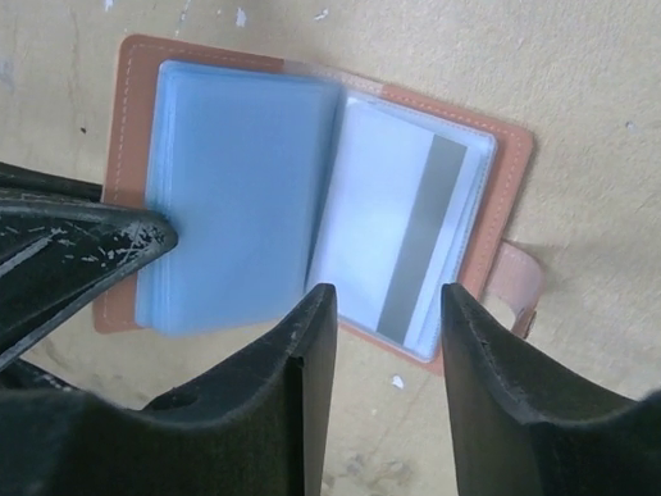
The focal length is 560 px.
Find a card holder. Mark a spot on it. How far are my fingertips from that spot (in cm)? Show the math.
Where the fingertips would meet: pixel (387, 294), depth ≈ 15.0 cm
Card holder: pixel (272, 109), depth ≈ 18.8 cm
Forward = object depth − fingertip depth = 18.8 − 15.0 = 3.8 cm
Right of the fingertips ≈ -3.9 cm
Down from the fingertips ≈ -5.8 cm
Total distance = √(forward² + right² + down²) = √(3.8² + (-3.9)² + (-5.8)²) = 8.0 cm
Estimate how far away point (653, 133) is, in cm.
17.6
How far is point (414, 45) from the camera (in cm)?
19.8
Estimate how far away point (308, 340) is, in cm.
10.2
